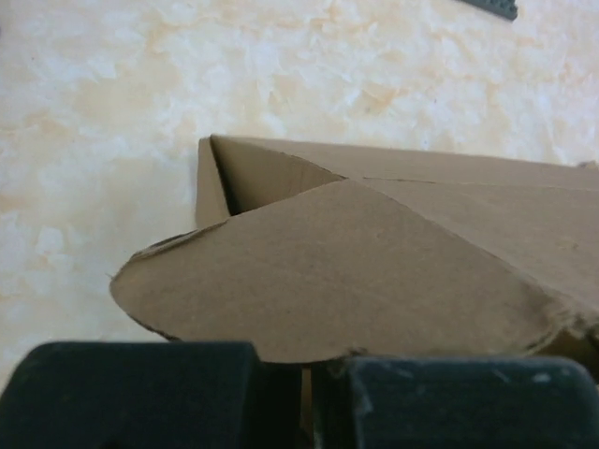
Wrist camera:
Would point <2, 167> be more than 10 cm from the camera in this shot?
yep
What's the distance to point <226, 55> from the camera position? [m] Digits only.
0.333
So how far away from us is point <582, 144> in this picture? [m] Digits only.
0.485
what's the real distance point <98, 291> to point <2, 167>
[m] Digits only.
0.096
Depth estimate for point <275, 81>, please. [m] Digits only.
0.343
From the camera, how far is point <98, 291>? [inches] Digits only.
9.7
